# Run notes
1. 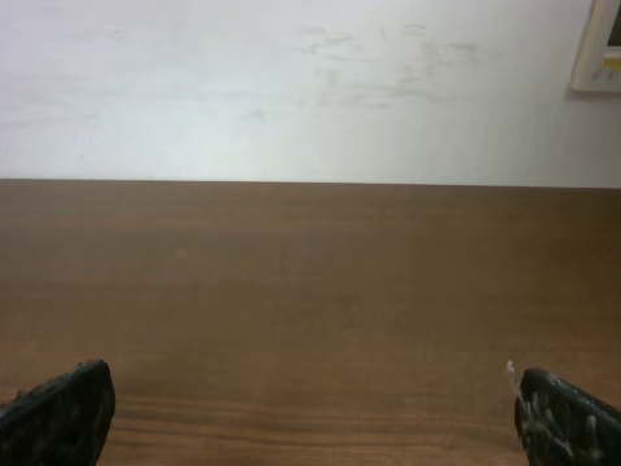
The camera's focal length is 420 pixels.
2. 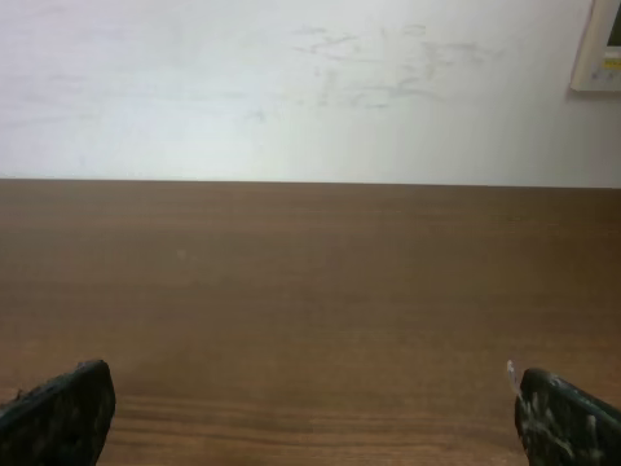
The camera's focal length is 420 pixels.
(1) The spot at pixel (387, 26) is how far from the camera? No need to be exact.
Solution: About 0.52 m.
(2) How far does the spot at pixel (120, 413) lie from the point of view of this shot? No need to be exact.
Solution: Somewhere near 0.28 m.
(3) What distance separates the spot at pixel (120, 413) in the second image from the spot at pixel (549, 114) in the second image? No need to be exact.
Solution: About 0.61 m, straight-line.
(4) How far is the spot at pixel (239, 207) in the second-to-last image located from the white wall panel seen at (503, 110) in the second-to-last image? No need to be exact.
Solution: My estimate is 0.38 m.
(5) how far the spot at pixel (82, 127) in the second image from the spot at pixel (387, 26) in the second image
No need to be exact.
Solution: 0.44 m or so.
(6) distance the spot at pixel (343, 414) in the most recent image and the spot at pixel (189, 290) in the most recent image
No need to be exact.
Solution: Close to 0.19 m.
